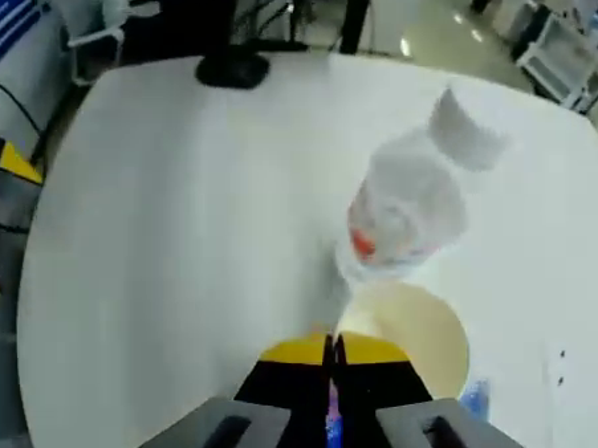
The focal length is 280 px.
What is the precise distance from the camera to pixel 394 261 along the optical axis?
14.4cm

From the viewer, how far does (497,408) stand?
173 mm

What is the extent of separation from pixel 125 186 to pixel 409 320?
28.0 centimetres

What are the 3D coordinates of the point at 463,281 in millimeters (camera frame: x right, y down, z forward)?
(154, 58, 231)

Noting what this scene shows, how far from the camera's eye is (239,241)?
23.6cm

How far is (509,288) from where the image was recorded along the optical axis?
8.98 inches

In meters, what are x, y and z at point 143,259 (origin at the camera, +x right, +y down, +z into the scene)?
(-0.139, 0.033, 0.222)

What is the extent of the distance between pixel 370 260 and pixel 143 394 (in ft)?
0.683

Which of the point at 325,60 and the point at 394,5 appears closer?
the point at 325,60

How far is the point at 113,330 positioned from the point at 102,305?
25 mm

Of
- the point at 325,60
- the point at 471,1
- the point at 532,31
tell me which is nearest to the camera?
the point at 325,60

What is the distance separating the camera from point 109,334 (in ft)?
0.622

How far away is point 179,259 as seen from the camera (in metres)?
0.225

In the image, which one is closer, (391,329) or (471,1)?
(391,329)

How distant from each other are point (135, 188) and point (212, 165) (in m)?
0.086

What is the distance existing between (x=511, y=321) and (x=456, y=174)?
0.225m

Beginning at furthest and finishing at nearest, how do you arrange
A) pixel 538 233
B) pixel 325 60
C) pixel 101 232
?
pixel 325 60, pixel 538 233, pixel 101 232

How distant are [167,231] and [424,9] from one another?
3645 millimetres

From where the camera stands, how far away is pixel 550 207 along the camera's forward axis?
28.0 centimetres

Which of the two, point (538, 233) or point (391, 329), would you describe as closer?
point (391, 329)

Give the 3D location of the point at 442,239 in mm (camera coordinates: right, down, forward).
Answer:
(68, 8, 121)

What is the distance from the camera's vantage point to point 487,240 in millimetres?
251

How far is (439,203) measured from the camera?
0.108 metres
